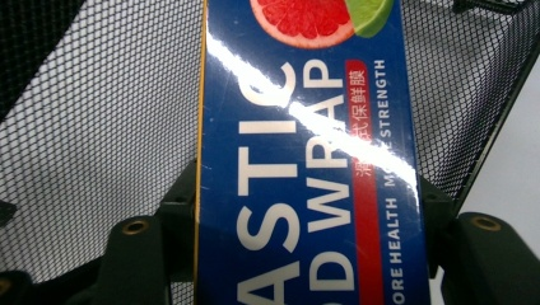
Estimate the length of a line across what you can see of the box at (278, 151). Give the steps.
Physical size ≈ 5.4 cm
Edges: (200, 151), (414, 151)
Size in pixels = 414 − 200 = 214 px
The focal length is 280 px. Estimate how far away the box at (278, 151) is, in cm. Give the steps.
Depth = focal length × physical size / size in pixels = 280 × 5.4 / 214 = 7.1 cm
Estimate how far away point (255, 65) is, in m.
0.07
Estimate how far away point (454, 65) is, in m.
0.18
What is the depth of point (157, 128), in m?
0.24
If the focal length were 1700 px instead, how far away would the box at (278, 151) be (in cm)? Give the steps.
Depth = focal length × physical size / size in pixels = 1700 × 5.4 / 214 = 42.9 cm
